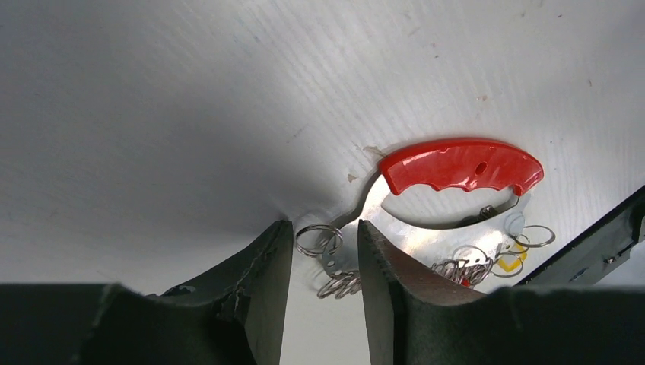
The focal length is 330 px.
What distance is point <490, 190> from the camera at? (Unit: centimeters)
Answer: 19.1
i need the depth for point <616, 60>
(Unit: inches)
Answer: 6.5
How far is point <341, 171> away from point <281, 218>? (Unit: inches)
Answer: 1.3
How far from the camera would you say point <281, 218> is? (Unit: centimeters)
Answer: 14.1
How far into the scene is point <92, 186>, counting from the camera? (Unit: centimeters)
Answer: 10.7
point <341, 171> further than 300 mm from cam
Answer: no
